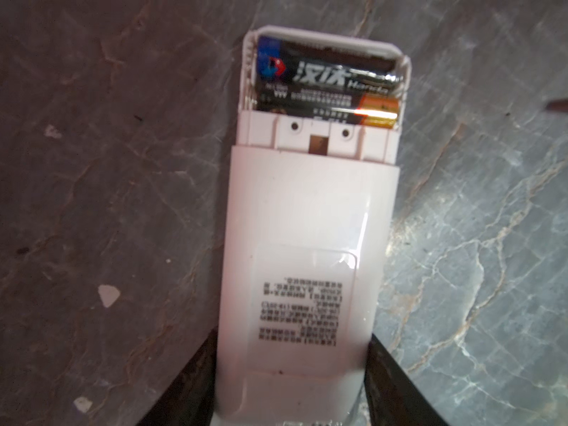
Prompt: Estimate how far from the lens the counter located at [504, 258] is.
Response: Approx. 3.6 in.

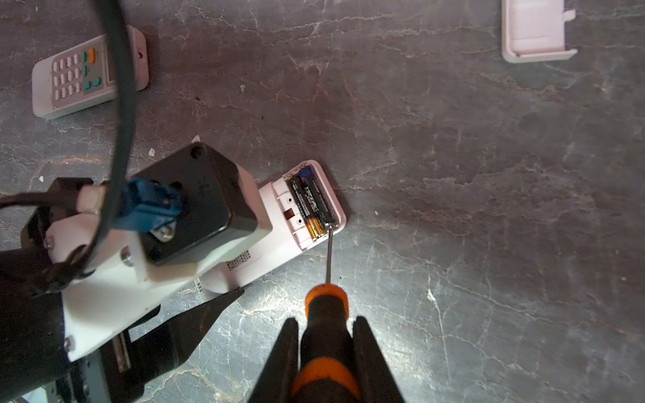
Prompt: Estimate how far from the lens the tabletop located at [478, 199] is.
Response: Approx. 7.0 in.

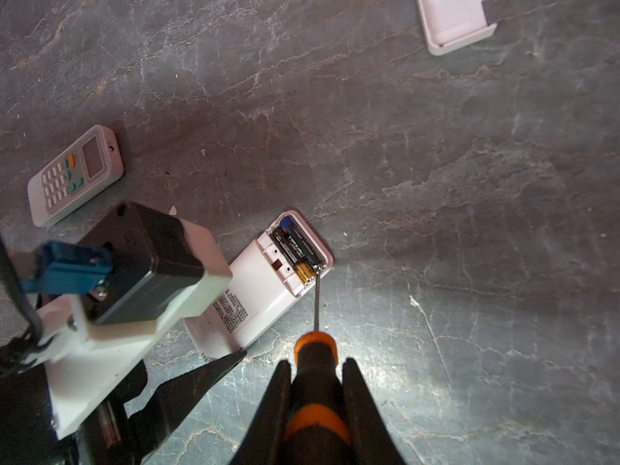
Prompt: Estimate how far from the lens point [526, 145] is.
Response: Approx. 6.1 in.

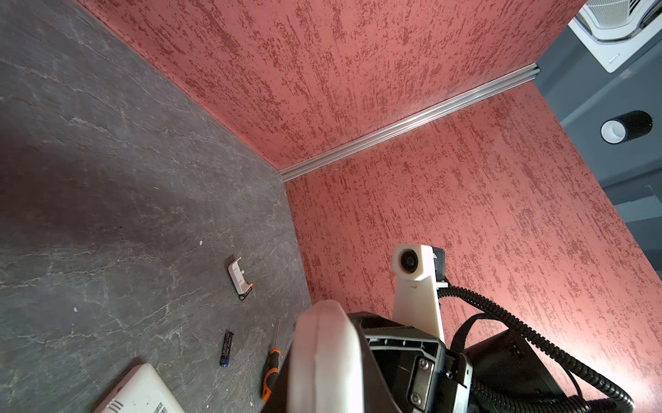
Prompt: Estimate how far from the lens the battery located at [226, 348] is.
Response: Approx. 13.5 in.

